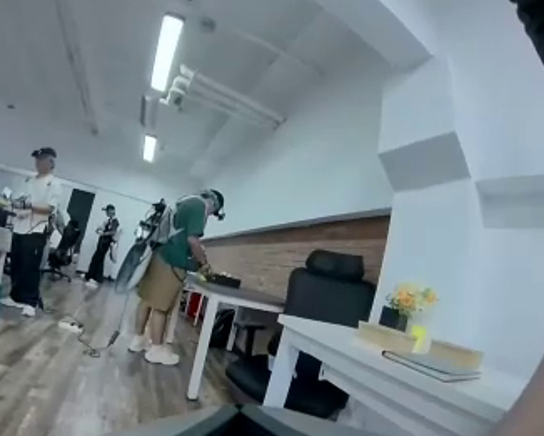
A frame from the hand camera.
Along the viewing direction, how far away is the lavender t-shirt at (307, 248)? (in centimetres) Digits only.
no lavender t-shirt in view

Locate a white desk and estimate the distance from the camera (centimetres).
(347, 346), 52 cm

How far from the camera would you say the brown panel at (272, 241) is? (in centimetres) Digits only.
270

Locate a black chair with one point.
(332, 293)

